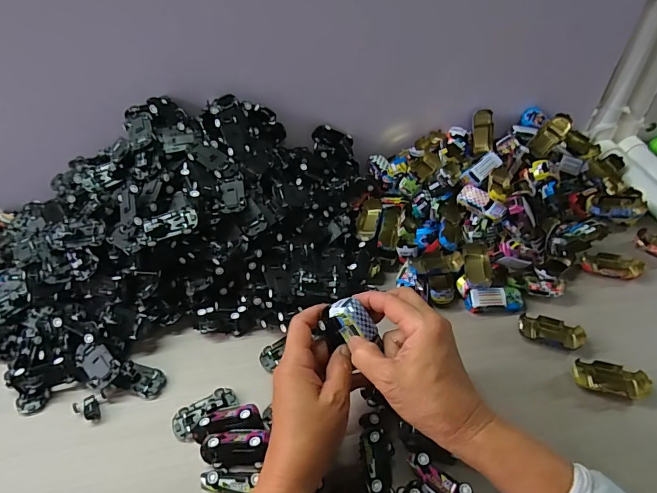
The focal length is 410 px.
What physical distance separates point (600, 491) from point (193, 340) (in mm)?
390

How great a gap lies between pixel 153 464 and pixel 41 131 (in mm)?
1075

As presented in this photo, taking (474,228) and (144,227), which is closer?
(144,227)

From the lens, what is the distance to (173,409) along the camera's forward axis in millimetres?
406

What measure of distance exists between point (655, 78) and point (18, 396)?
0.869 metres

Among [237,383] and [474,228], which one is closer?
[237,383]

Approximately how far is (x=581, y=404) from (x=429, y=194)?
0.282 m

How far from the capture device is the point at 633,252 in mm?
508

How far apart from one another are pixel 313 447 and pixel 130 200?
31.2 centimetres

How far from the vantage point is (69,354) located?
0.432 meters

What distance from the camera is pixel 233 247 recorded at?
1.480 feet

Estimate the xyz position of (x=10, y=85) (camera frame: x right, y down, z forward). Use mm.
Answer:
(-858, -435, 1104)

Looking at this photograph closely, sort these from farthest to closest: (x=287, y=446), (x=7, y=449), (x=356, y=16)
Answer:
(x=356, y=16), (x=7, y=449), (x=287, y=446)

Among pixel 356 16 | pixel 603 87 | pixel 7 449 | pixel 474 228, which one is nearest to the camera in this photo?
pixel 7 449

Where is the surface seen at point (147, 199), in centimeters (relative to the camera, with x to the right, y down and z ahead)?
(-20.1, -5.3, 45.5)

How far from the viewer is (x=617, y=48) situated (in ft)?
1.753

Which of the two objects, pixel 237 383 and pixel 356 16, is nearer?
pixel 237 383

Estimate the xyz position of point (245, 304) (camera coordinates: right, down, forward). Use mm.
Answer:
(-93, 64, 456)

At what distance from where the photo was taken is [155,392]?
420 millimetres

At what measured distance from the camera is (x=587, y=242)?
499 millimetres

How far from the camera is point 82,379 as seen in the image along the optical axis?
1.385 ft

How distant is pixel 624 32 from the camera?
1.704 ft

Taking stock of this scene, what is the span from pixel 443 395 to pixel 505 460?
0.054 metres
